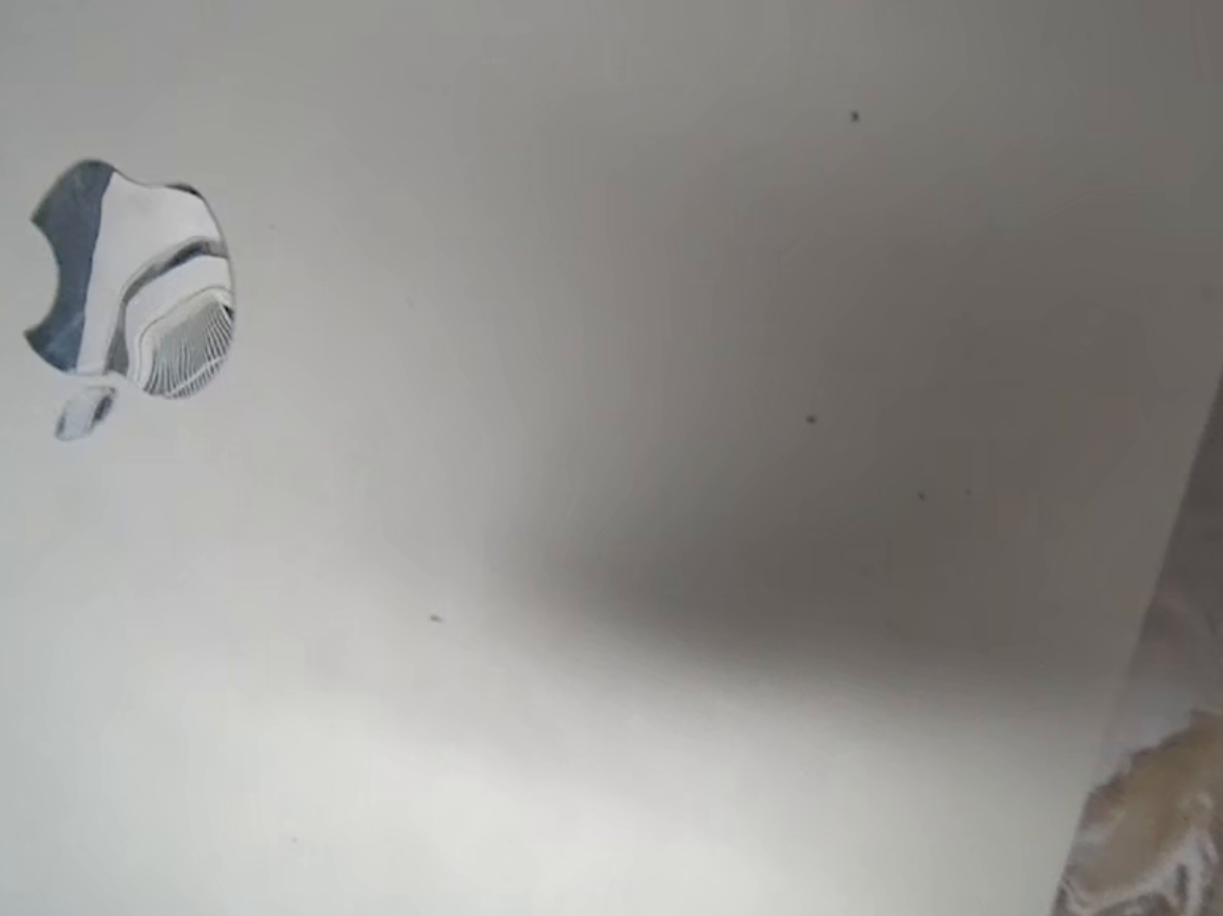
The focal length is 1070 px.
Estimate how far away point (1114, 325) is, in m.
0.160
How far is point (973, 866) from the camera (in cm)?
17.5
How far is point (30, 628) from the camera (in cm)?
17.3
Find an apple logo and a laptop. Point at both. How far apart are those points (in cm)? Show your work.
Apple logo: at (140, 318), depth ≈ 16.4 cm
Laptop: at (214, 239), depth ≈ 16.1 cm
Gap in the image plane ≈ 1.6 cm
Depth gap = 16.4 - 16.1 = 0.3 cm
Total distance = √(gap in the image plane² + depth gap²) = √(1.6² + 0.3²) = 1.6 cm
